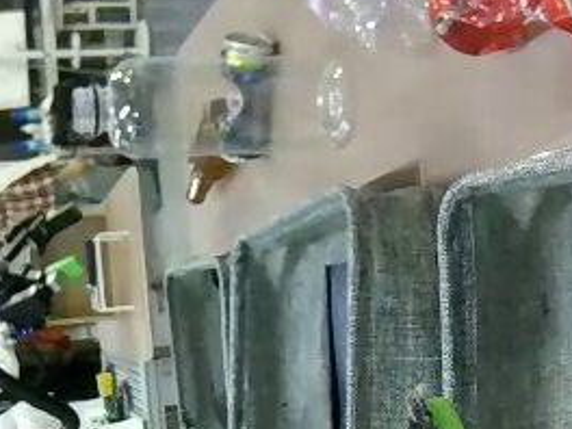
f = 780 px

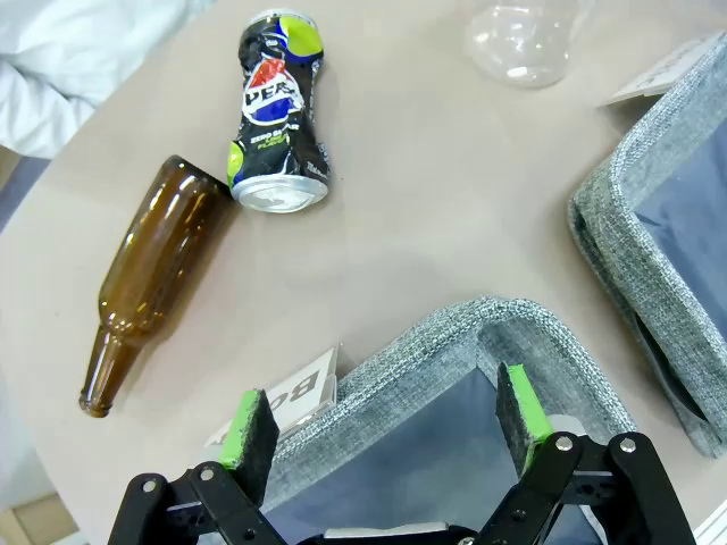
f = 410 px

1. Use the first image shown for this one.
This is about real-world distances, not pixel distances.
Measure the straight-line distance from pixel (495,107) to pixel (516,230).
Best guess: 10.5 cm.
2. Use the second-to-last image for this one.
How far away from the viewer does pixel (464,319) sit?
Its depth is about 39.6 cm.
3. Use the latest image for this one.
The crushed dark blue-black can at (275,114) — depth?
22.3 cm or so.
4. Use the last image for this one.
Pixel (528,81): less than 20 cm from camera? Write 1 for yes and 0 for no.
0
